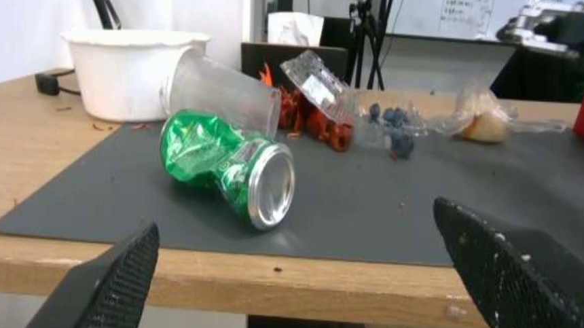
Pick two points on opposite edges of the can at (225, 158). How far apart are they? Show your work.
True span ≈ 14.2 cm
Edge pixels: (165, 122), (292, 199)
Span in pixels = √((292 - 165)² + (199 - 122)²) = 149 px
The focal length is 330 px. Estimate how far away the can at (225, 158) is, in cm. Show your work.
Distance = focal length · true span / span in pixels = 330 · 14.2 / 149 = 31.4 cm
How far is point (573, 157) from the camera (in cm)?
47.5
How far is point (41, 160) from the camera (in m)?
0.37
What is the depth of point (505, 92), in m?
1.71
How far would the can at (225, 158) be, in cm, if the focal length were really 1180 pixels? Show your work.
Distance = focal length · true span / span in pixels = 1180 · 14.2 / 149 = 112.5 cm
